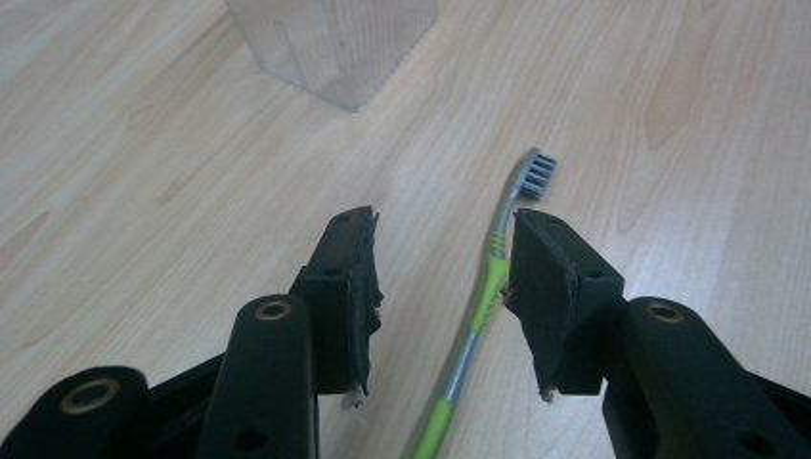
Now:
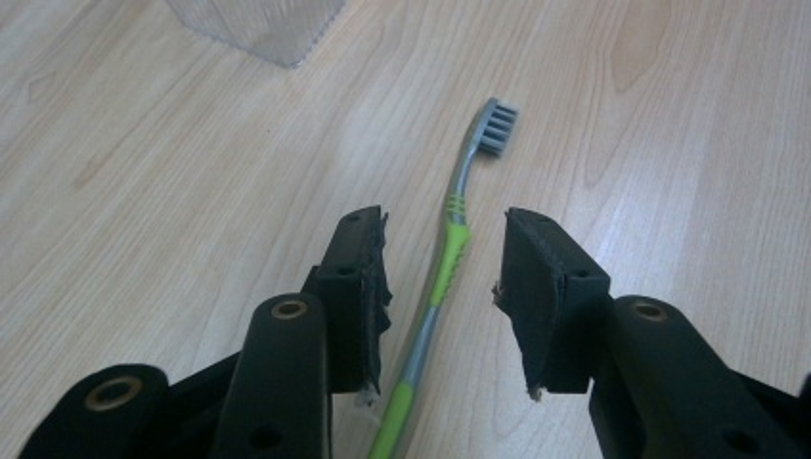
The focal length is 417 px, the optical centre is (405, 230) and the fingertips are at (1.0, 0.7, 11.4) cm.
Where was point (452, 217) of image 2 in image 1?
[493, 251]
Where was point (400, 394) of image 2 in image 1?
[438, 411]
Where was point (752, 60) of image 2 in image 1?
[780, 126]
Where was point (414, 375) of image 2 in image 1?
[452, 394]
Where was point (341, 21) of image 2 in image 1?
[400, 74]
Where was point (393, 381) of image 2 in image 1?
[432, 399]
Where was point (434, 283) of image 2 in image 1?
[475, 311]
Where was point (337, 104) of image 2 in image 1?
[393, 145]
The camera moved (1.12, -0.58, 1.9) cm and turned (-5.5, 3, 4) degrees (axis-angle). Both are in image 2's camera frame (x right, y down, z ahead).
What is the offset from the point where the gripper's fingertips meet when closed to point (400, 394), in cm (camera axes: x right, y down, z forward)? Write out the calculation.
Match in image 1: (438, 411)
Lens distortion: small
Corrected for the turn = (438, 411) rotated by (5.5, -3, -4) degrees = (426, 363)
Disparity in y = 363 - 394 = -31 px
Pixels from centre = 363 - 230 = 133 px
Depth = (focal length * move down - pixels from centre * move ahead) / disparity = (417 * (-0.58) - 133 * 1.9) / (-31) = (-241.86 - 252.7) / (-31) = -494.56 / (-31) = 16.0 cm
Right of the camera = (x - centre x) * depth / focal length = (400 - 405) * 16.0 / 417 = -0.2 cm
Down from the camera = (y - centre y) * depth / focal length = (394 - 230) * 16.0 / 417 = 6.3 cm
Offset = (right, down, depth) - fingertips = (-0.2, 6.3, 16.0) - (1.0, 0.7, 11.4) = (-1.2, 5.6, 4.6) cm
Would the fingertips close on that exact spot? no
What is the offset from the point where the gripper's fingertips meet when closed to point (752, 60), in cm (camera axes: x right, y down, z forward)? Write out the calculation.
Match in image 1: (780, 126)
Lens distortion: small
Corrected for the turn = (780, 126) rotated by (5.5, -3, -4) degrees = (744, 63)
Disparity in x = 744 - 752 = -8 px, too small to triangulate
Depth by eye ~ 21.9 cm
Right of the camera ~ 18.4 cm
Down from the camera ~ -9.0 cm
Offset = (right, down, depth) - fingertips = (18.4, -9.0, 21.9) - (1.0, 0.7, 11.4) = (17.4, -9.7, 10.5) cm
Would the fingertips close on that exact spot? no
